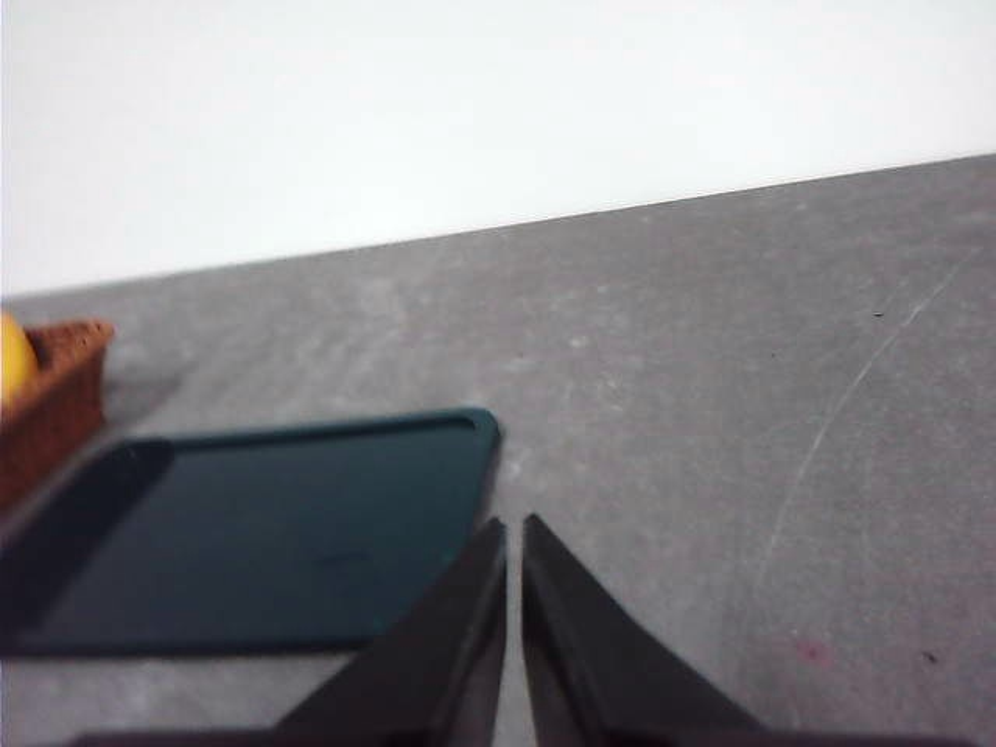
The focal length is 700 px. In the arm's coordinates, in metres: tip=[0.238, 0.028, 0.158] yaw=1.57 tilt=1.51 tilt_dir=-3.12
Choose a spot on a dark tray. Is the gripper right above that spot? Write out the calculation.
Dark tray: pixel (251, 531)
Spot straight below the gripper: below the picture
Offset right in the picture ≈ -0.163 m
Offset up in the picture ≈ 0.191 m
Picture right, in the arm's axes = (cos(yaw), sin(yaw)) = (cos(1.57), sin(1.57)) = (0.001, 1.000)
Picture up, in the arm's axes = (-sin(yaw), cos(yaw)) = (-1.000, 0.001)
Move = offset right × picture right + offset up × picture up = -0.163 × (0.001, 1.000) + 0.191 × (-1.000, 0.001) = (-0.191, -0.163) m
Target = tip + move = (0.238, 0.028) + (-0.191, -0.163) = (0.047, -0.135) m
Distance to move = √((-0.191)² + (-0.163)²) = 0.251 m
Lined up (within 0.02 m)? 0.251 ≥ 0.02, so no
